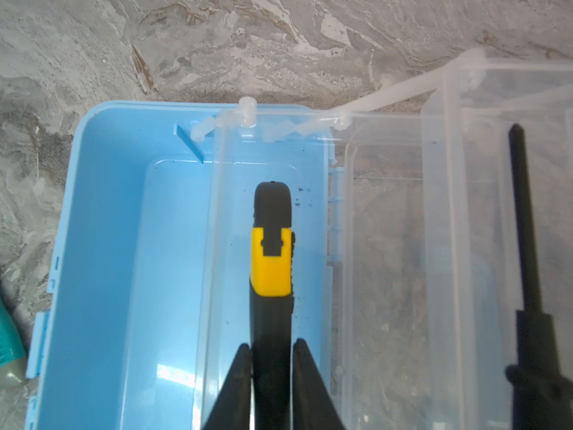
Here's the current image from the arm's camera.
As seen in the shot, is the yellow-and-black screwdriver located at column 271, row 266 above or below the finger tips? above
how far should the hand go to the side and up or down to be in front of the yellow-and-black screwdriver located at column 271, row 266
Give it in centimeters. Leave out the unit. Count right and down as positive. (0.3, -3.7)
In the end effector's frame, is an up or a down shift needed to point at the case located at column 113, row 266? down
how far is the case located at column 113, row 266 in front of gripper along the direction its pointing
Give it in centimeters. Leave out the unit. 8.3
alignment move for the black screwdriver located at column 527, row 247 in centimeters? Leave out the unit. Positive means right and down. (9.3, -3.9)
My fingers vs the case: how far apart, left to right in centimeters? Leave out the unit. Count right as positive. -10.8
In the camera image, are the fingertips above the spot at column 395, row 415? yes
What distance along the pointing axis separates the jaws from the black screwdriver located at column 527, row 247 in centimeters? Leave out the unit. 1.0
